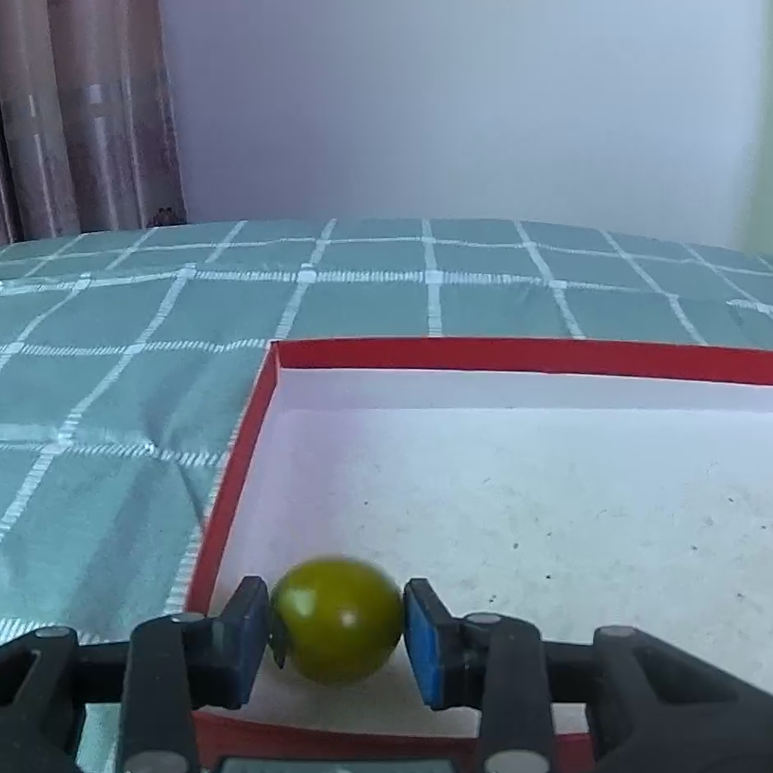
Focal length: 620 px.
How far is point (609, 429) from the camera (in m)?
0.263
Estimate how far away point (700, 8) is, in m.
0.683
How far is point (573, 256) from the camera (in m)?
0.478
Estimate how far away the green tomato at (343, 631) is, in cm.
15.0
